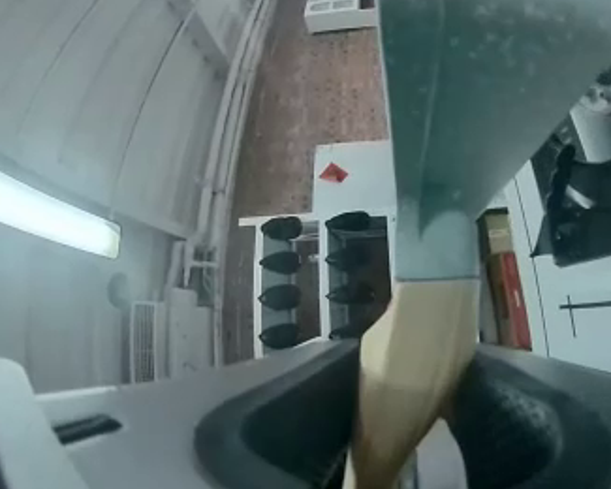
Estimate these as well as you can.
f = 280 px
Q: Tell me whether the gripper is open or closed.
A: The gripper appears to be closed around a wooden handle.
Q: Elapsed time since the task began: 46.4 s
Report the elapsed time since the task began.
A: 46.4 s
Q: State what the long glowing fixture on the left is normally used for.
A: It is normally used to light up a room.
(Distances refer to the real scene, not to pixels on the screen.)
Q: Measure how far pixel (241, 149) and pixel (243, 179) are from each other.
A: 35 centimeters
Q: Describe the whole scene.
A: A tool with a wooden handle and a wide greenish-grey part fills much of the view, with dark gripper parts at the bottom. Behind it are a white rack holding rows of dark rounded items, a brick wall and a white panel with a red diamond mark. A bright light and pale panels are on the left, and assorted dark and white items are on the right.
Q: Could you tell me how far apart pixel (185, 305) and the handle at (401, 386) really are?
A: 237 centimeters
